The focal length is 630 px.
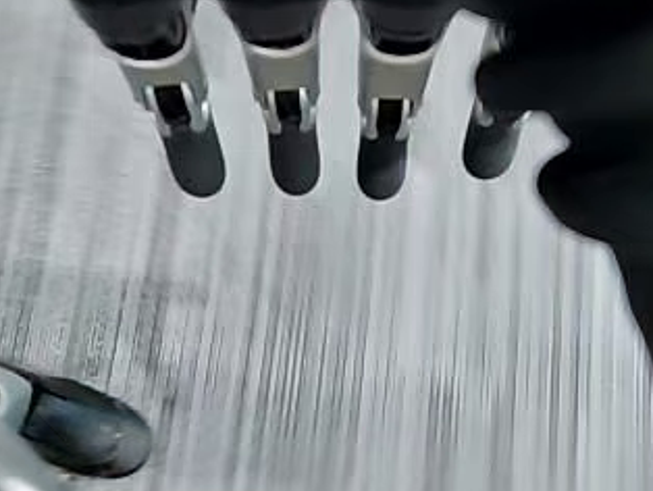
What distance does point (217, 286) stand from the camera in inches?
22.57

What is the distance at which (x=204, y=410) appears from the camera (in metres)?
0.550

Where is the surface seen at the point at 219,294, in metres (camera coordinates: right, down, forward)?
(-0.098, 0.045, 0.573)

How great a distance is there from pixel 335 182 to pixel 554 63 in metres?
0.563

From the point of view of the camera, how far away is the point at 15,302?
524 mm

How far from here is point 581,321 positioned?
0.661 metres

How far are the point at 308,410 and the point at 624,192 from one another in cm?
52.9

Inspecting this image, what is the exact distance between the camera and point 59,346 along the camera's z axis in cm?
52.8

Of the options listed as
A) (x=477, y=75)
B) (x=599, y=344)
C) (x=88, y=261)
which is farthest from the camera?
(x=599, y=344)

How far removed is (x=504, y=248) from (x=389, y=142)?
518 mm

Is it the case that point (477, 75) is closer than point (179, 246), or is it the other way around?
point (477, 75)

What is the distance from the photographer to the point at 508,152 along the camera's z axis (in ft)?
0.669

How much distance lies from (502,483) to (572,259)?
0.805 ft

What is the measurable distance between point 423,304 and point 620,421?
0.237 metres

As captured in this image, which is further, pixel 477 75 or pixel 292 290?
pixel 292 290

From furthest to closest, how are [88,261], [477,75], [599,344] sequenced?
[599,344] → [88,261] → [477,75]

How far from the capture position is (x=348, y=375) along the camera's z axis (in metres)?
0.590

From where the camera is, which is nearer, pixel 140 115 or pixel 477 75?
pixel 477 75

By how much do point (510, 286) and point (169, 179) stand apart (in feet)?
1.173

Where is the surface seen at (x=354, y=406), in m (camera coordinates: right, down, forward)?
(0.026, 0.152, 0.586)

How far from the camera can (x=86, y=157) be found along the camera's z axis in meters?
0.562

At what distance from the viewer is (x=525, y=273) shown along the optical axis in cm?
65.9

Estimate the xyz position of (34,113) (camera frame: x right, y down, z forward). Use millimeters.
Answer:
(-258, -116, 556)
